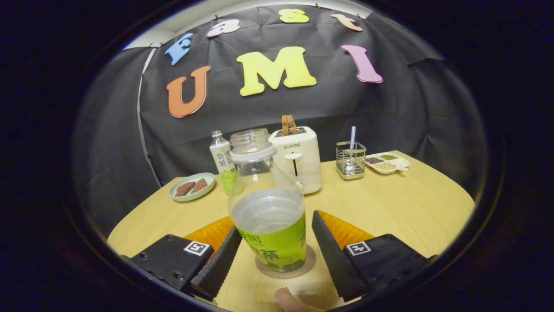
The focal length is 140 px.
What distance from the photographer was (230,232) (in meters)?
0.100

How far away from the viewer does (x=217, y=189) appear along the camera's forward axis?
448mm

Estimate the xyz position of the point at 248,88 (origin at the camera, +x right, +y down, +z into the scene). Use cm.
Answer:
(-14.4, -35.3, 52.8)

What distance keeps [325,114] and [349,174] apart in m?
0.329

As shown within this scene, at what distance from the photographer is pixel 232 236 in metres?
0.096

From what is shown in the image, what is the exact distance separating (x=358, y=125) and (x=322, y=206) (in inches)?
19.08

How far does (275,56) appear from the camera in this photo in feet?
1.565

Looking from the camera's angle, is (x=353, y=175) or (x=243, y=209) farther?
(x=353, y=175)

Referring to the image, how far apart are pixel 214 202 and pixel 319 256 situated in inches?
13.16

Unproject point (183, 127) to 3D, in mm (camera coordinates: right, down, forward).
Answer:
(-501, -186, 569)

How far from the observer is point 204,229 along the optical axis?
0.315 ft

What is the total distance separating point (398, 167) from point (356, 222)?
0.946 ft

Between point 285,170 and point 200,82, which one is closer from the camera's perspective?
point 285,170

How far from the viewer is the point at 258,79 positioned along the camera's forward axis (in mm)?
519

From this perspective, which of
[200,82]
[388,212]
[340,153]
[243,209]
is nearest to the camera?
[243,209]

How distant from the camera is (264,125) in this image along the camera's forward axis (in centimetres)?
57.5

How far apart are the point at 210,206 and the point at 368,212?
40.8cm

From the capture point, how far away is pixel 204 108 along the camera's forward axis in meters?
0.549

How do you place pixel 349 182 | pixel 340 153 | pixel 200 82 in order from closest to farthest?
1. pixel 349 182
2. pixel 340 153
3. pixel 200 82

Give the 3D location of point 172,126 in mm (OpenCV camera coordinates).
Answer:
(-588, -202, 563)

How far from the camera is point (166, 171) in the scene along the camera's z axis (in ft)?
2.087

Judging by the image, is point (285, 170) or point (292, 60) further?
point (292, 60)

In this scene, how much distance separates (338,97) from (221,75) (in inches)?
21.80
